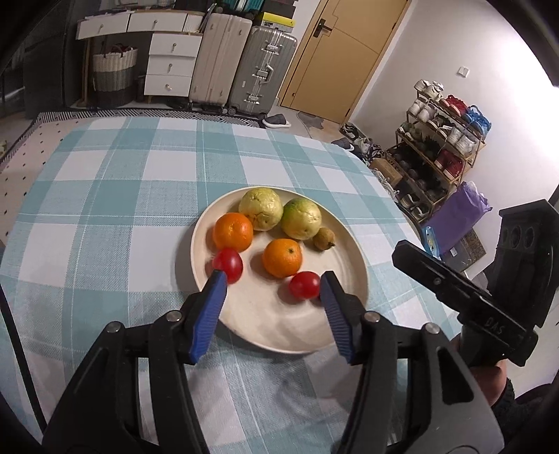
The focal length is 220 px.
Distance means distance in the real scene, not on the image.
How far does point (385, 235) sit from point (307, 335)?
0.962 ft

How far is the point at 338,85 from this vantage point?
2250 millimetres

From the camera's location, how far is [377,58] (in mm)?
1944

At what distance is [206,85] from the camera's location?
1446 mm

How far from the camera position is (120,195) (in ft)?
0.821

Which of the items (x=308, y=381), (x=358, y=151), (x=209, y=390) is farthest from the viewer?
(x=358, y=151)

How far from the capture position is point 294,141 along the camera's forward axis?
21.14 inches

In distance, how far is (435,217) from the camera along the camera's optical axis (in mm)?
1454

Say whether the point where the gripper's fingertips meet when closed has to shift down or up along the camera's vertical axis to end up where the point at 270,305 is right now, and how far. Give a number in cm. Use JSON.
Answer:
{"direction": "down", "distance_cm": 6.2}

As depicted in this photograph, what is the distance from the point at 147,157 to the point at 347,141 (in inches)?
88.96

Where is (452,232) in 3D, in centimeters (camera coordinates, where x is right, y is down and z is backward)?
(146.9, 11.1, -131.8)

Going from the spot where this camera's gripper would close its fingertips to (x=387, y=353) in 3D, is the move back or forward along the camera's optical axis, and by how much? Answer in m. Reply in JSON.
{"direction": "back", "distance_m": 0.073}

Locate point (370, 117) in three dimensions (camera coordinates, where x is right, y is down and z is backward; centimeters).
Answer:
(127.0, -133.3, -241.7)

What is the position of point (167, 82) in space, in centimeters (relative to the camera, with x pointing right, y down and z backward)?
(-86.9, -110.6, -133.4)

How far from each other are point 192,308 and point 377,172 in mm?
1924

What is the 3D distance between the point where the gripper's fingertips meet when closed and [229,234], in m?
0.112

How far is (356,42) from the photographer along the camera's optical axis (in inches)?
68.94

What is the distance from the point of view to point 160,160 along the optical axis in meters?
0.327

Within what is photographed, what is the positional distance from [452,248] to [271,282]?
198.6cm

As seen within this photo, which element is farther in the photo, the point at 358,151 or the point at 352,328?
the point at 358,151

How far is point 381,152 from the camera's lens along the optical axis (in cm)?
209.4

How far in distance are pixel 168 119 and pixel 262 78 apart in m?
1.400

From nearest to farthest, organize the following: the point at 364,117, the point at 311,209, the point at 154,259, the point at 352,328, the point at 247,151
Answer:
the point at 352,328, the point at 154,259, the point at 311,209, the point at 247,151, the point at 364,117

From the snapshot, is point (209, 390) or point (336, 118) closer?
point (209, 390)

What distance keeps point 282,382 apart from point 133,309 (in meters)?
0.171

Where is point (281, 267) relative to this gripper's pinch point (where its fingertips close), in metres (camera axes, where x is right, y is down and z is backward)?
(0.008, 0.019, -0.104)
